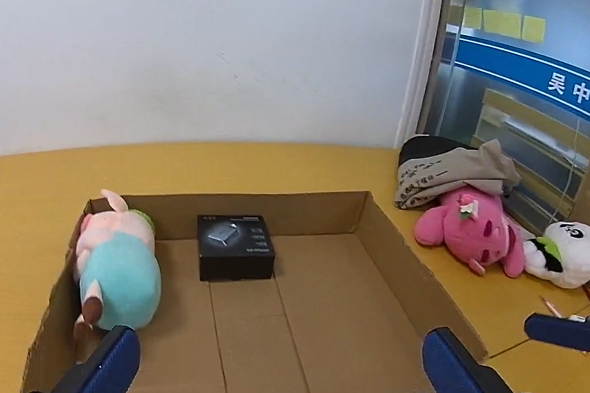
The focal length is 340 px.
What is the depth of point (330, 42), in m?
0.862
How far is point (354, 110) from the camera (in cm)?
100.5
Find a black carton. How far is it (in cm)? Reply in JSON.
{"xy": [236, 247], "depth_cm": 45.1}
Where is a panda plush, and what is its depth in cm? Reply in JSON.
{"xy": [565, 254], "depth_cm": 49.5}
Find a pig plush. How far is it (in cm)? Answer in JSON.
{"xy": [116, 260], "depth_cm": 31.8}
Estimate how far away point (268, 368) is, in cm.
35.1
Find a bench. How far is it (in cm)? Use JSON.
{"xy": [537, 374], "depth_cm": 35.6}
